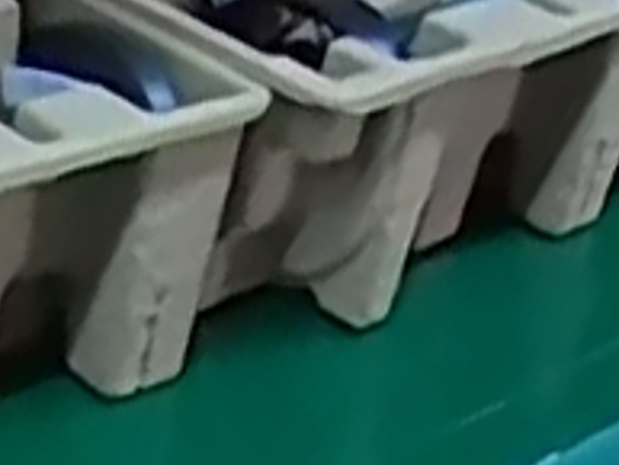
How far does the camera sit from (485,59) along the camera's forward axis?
2.077 ft

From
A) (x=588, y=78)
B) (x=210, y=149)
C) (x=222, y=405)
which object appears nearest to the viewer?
(x=210, y=149)

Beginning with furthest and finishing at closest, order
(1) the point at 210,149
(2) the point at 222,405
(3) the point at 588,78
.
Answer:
(3) the point at 588,78, (2) the point at 222,405, (1) the point at 210,149

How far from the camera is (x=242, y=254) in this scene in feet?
2.152

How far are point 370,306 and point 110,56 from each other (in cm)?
13.3

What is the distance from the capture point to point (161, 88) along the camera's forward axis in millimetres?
596

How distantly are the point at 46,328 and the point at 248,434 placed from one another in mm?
81

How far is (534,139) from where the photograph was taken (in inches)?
28.95

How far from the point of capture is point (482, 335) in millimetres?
719

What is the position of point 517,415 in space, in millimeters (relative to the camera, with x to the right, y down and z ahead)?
(79, 69, 722)

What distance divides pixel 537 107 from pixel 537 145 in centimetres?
2.1

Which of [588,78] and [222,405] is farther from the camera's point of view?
[588,78]

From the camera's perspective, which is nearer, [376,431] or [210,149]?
[210,149]

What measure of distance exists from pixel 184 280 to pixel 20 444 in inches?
2.95

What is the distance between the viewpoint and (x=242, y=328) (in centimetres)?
66.1

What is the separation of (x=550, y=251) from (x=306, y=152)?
0.178 metres

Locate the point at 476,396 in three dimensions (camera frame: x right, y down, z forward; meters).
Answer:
(0.062, 0.061, 0.704)

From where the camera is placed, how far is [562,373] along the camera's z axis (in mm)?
749

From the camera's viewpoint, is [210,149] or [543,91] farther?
[543,91]

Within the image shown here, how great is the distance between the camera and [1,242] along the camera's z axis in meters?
0.573

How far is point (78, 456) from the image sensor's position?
0.618m

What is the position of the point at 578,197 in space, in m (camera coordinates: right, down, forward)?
(0.108, -0.014, 0.762)
